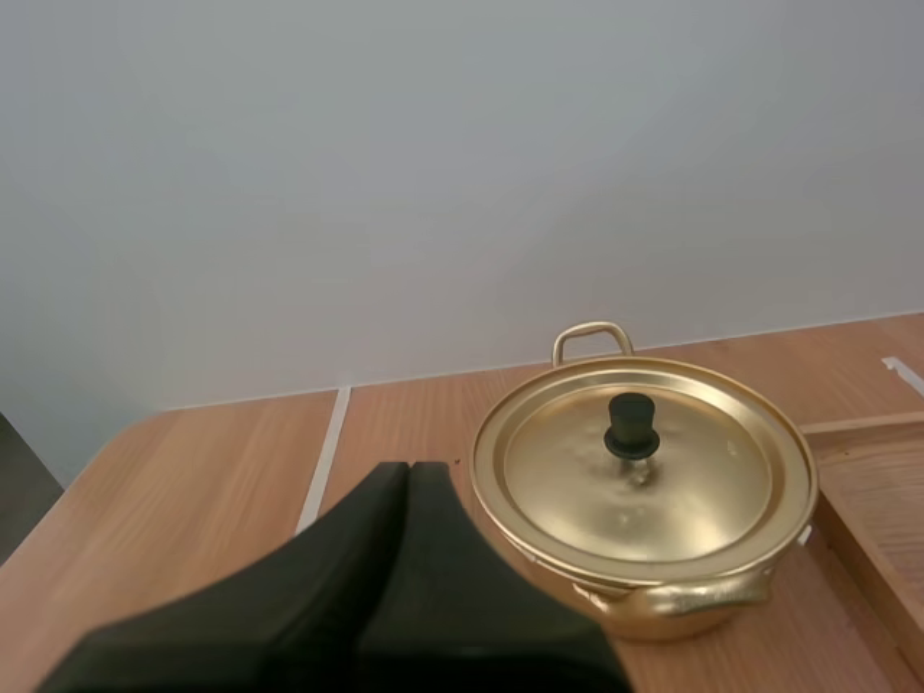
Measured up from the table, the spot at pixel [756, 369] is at zero inches.
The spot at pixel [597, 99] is eight inches above the table.
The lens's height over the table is eleven inches.
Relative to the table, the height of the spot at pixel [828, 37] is nine inches.
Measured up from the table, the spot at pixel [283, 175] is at eight inches.
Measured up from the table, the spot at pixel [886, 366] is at zero inches.
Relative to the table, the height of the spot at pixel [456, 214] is six inches.
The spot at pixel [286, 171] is eight inches above the table.
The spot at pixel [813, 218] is four inches above the table.
